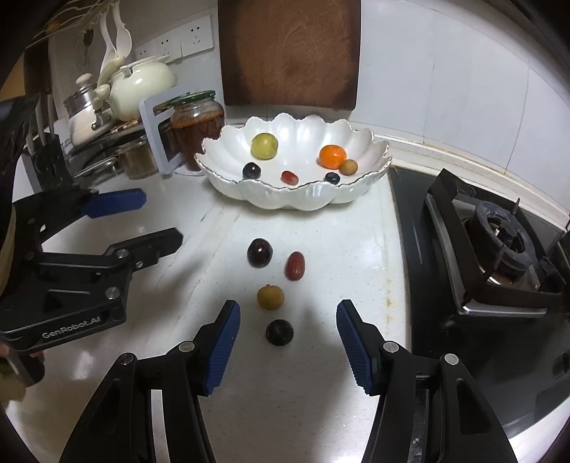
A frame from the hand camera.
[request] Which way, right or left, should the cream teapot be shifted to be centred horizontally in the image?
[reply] right
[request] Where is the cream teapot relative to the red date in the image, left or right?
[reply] left
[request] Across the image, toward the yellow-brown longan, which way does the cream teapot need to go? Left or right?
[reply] right
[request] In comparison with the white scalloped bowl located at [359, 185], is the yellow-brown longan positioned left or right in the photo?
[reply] left
